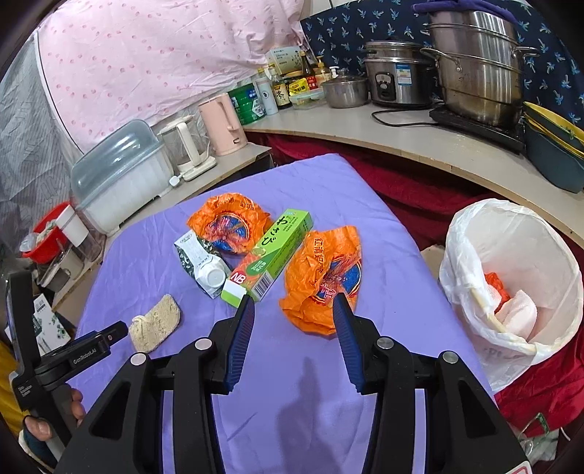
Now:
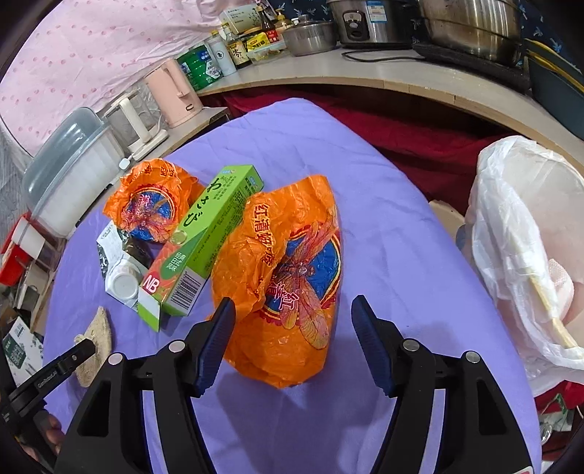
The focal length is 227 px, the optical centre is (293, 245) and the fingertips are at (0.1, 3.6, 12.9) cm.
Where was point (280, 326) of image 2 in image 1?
[325, 306]
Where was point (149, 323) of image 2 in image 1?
[231, 303]
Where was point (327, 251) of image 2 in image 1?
[353, 269]
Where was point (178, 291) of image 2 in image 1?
[258, 284]
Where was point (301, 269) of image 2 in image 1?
[338, 278]
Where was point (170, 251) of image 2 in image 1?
[253, 259]
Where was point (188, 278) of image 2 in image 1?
[265, 277]
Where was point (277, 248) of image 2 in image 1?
[325, 264]
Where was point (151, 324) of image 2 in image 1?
[233, 304]
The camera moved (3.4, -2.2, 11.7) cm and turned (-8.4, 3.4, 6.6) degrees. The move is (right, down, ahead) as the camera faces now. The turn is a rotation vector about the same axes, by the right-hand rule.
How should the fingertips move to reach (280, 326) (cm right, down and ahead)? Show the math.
Same point in image 1: (325, 306)
Lens distortion: small
Without the rotation = (325, 306) rotated by (8.4, -3.4, -6.6) degrees = (315, 268)
Parallax in y = 268 − 326 = -58 px
Pixels from centre = 268 − 245 = 23 px
Depth = (focal length × move down − pixels from centre × move ahead) ÷ parallax = (227 × (-2.2) − 23 × 11.7) ÷ (-58) = (-499.4 − 269.1) ÷ (-58) = -768.5 ÷ (-58) = 13.2 cm
Right of the camera ≈ -0.8 cm
Down from the camera ≈ 5.0 cm
Offset = (right, down, depth) − fingertips = (-0.8, 5.0, 13.2) − (0.1, 3.6, 12.9) = (-0.9, 1.4, 0.3) cm
Between the fingers? maybe
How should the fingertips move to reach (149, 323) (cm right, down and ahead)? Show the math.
Same point in image 1: (231, 303)
Lens distortion: too large to triangulate
Depth by eye ≈ 15.0 cm
Right of the camera ≈ -11.8 cm
Down from the camera ≈ 6.4 cm
Offset = (right, down, depth) − fingertips = (-11.8, 6.4, 15.0) − (0.1, 3.6, 12.9) = (-11.9, 2.8, 2.1) cm
Between the fingers? no
